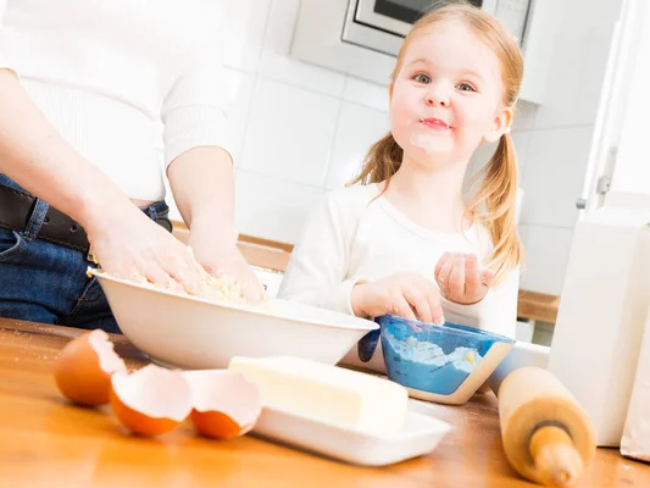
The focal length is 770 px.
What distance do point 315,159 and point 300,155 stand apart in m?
0.06

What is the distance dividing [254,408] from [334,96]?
8.32 feet

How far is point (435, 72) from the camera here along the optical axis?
4.18ft

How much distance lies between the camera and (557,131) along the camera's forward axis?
2792 millimetres

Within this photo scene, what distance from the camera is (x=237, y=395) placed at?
48 cm

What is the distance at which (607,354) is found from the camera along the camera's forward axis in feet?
2.43

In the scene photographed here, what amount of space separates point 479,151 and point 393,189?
1804 millimetres

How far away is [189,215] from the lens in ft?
3.67

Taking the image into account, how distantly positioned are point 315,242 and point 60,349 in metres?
0.69

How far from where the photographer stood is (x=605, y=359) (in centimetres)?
74

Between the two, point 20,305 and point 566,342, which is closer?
point 566,342

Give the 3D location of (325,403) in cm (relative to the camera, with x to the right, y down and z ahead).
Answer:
(0, 10, 49)

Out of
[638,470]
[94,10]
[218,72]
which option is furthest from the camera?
[218,72]

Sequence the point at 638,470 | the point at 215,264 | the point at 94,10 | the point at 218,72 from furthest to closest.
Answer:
the point at 218,72 > the point at 94,10 > the point at 215,264 > the point at 638,470

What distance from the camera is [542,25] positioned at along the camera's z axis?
2.85 metres

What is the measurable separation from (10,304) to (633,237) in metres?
0.80

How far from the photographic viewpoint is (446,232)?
1.39m

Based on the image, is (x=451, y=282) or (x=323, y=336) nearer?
(x=323, y=336)

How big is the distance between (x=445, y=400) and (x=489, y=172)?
785 millimetres

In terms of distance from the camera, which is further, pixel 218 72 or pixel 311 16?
pixel 311 16

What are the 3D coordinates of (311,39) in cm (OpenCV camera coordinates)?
(-5, -72, 271)

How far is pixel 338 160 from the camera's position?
295 cm

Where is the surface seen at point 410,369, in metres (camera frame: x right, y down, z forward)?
(0.09, 0.14, 0.85)
